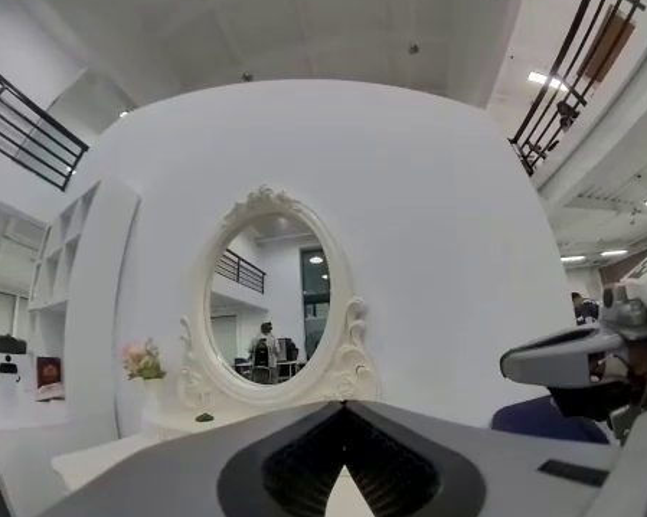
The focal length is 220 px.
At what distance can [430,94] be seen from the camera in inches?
36.34

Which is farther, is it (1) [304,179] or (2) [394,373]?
(1) [304,179]

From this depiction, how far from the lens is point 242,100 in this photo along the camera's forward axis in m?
1.205

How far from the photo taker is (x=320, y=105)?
100.9cm

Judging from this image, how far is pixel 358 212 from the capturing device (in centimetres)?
72.8

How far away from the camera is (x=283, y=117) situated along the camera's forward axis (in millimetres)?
1027

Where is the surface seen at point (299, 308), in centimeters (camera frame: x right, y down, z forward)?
(-7.8, 15.6, 66.2)

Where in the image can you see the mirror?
(271, 295)

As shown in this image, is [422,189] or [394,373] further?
[422,189]

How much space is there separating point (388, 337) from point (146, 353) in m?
0.753

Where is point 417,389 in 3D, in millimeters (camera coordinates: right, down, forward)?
(254, 356, 494)

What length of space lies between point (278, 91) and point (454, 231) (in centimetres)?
125.1

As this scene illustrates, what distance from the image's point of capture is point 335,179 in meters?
0.800

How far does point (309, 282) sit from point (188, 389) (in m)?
0.540

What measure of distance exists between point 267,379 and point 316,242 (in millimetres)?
457

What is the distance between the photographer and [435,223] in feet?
2.156

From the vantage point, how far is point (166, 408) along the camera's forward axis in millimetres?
550
